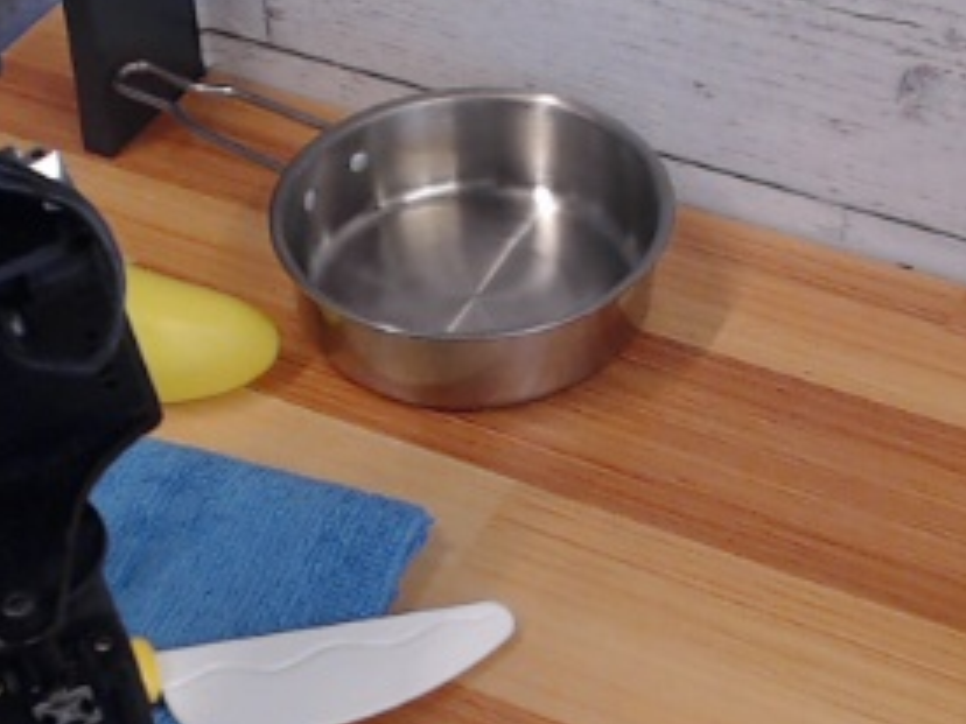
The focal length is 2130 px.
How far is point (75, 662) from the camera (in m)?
0.370
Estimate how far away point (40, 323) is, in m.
0.356
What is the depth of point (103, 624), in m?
0.372
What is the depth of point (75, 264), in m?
0.350
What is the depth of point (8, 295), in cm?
34.9
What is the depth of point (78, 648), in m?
0.374
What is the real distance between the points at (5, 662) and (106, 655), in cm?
1.8
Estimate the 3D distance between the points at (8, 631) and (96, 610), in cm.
2.2
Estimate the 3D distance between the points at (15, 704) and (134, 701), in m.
0.023
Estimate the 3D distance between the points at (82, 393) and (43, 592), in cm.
3.7
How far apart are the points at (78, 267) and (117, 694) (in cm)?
9.0
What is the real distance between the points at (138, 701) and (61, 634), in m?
0.028
